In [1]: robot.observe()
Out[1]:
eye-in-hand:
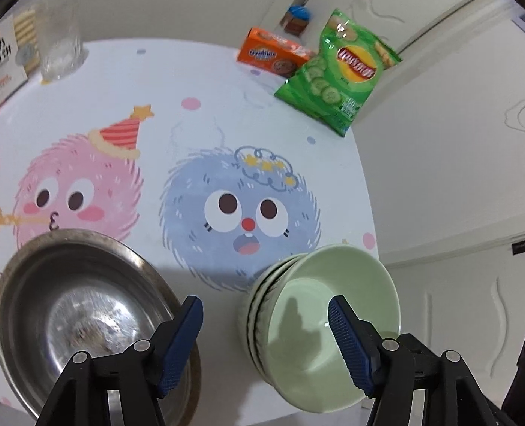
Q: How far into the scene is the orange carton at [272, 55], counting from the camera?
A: 12 inches
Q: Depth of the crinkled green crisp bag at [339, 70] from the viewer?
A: 11 inches
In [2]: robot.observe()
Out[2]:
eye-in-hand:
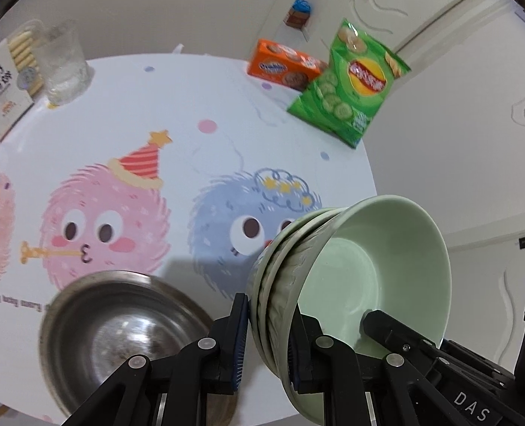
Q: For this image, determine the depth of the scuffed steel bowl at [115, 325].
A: 7 inches
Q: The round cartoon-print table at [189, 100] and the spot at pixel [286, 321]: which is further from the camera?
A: the round cartoon-print table at [189, 100]
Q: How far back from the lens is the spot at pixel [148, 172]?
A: 9 inches
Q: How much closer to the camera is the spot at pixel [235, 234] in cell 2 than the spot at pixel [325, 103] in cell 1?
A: 2 inches
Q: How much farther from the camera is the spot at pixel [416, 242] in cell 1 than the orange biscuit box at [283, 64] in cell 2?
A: 22 inches
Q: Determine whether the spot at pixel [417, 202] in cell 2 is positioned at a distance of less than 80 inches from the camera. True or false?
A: true
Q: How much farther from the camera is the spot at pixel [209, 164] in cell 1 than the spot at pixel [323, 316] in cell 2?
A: 4 inches
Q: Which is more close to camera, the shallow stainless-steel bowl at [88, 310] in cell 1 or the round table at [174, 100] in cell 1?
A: the shallow stainless-steel bowl
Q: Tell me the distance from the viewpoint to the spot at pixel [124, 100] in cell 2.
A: 10 inches
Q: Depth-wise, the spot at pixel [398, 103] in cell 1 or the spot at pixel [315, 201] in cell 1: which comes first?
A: the spot at pixel [315, 201] in cell 1
